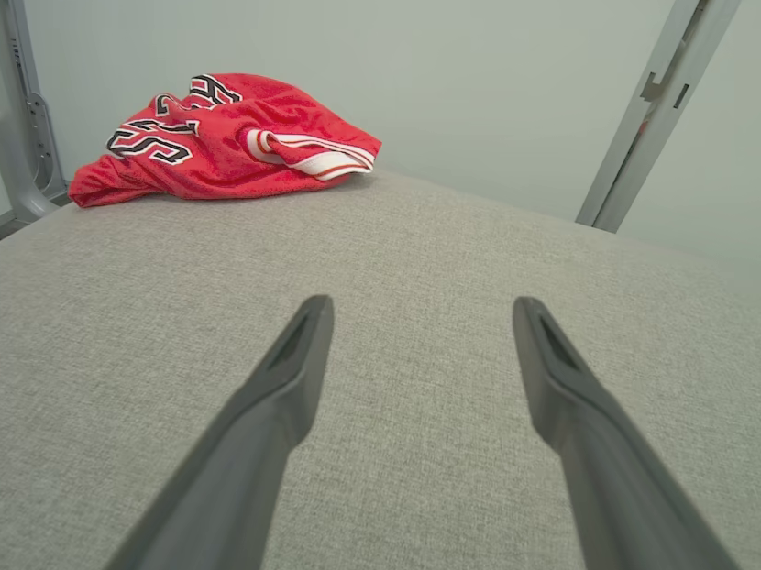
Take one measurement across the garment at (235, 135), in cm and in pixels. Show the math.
Physical size ≈ 21.0 cm
Opposite edges: (107, 142), (359, 129)
Size in the image = √((359 - 107)² + (142 - 129)²) = 252 px
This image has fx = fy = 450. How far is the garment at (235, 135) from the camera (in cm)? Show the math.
Distance = focal length · physical size / size in the image = 450 · 21.0 / 252 = 37.5 cm
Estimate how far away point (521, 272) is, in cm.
34.2
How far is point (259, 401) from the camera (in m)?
0.073
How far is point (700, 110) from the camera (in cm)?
65.1
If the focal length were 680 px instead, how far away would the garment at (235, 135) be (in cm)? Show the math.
Distance = focal length · physical size / size in the image = 680 · 21.0 / 252 = 56.7 cm
